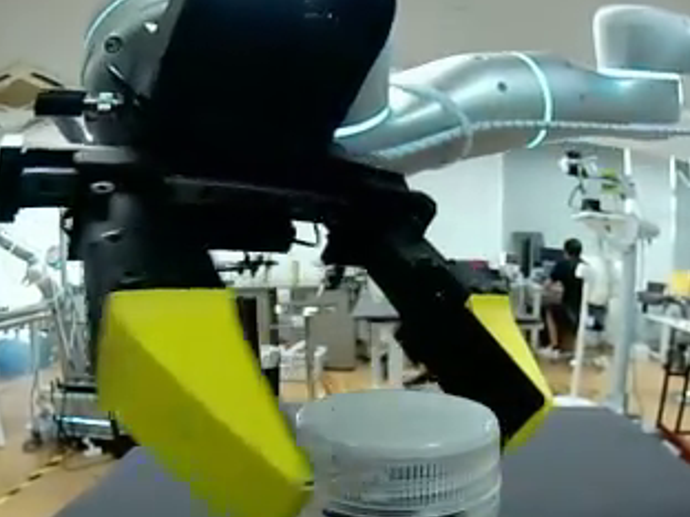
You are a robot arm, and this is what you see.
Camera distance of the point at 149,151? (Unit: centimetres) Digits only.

12.6

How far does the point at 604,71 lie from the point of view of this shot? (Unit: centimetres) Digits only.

42.5

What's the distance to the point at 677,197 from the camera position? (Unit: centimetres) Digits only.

444.9

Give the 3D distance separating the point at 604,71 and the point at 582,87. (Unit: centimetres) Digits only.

6.2

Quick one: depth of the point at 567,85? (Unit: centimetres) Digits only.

39.5

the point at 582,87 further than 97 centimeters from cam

nope

